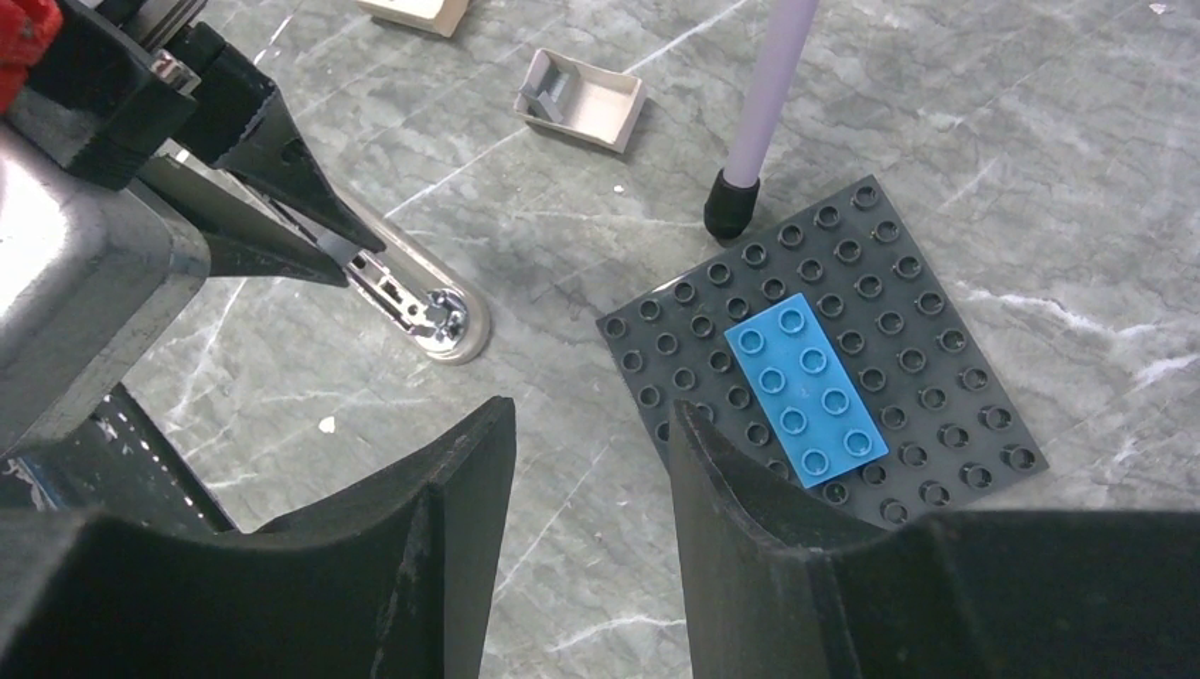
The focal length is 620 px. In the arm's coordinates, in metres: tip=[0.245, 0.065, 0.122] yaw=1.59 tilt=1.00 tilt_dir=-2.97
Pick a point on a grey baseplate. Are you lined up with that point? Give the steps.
Grey baseplate: pixel (839, 255)
Spot straight below the gripper: (662, 409)
Offset right in the picture ≈ 0.073 m
Offset up in the picture ≈ 0.060 m
Picture right, in the arm's axes = (cos(yaw), sin(yaw)) = (cos(1.59), sin(1.59)) = (-0.019, 1.000)
Picture up, in the arm's axes = (-sin(yaw), cos(yaw)) = (-1.000, -0.019)
Move = offset right · picture right + offset up · picture up = 0.073 · (-0.019, 1.000) + 0.060 · (-1.000, -0.019) = (-0.061, 0.072) m
Target = tip + move = (0.245, 0.065) + (-0.061, 0.072) = (0.184, 0.137) m
Length of the move = √((-0.061)² + 0.072²) = 0.094 m
Lined up (within 0.02 m)? 0.094 ≥ 0.02, so no
